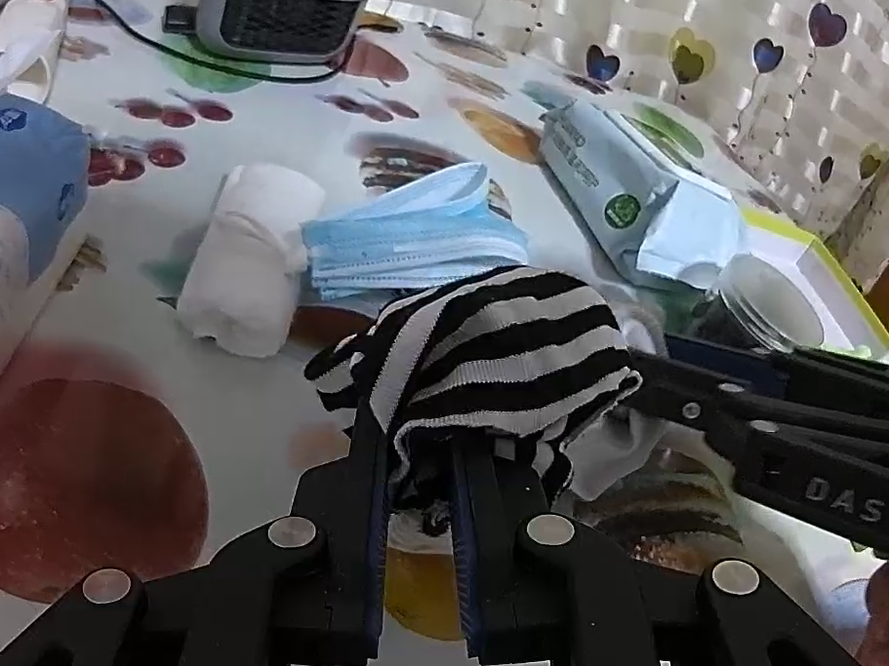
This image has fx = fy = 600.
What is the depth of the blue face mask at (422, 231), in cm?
22.9
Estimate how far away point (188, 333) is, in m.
0.217
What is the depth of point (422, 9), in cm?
59.9
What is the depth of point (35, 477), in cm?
15.2
